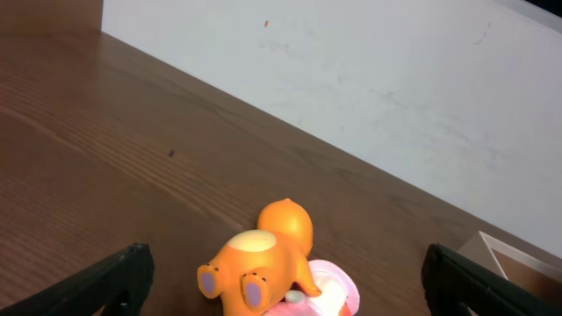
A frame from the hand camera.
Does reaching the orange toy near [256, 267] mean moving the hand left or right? Left
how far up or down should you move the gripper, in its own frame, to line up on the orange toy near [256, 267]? 3.7 inches down
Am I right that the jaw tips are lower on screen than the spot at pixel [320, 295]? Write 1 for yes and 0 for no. 0
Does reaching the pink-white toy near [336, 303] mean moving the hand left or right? Right
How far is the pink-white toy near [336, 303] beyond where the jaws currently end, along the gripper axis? About 3.5 inches
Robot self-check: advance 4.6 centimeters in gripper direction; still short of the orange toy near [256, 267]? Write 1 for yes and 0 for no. 1
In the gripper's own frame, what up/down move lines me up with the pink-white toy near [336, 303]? 5.5 inches down
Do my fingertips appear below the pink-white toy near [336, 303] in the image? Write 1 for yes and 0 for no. 0
